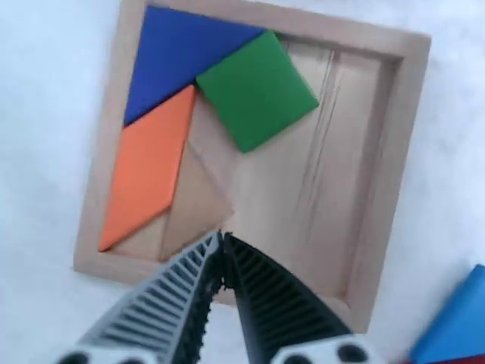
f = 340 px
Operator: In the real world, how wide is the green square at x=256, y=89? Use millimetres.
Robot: 40 mm
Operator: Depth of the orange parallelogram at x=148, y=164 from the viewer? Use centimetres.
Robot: 15.4 cm
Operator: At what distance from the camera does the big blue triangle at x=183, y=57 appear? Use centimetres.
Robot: 15.3 cm
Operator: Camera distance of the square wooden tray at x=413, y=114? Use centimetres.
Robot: 14.7 cm
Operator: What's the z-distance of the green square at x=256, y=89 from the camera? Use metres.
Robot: 0.150 m
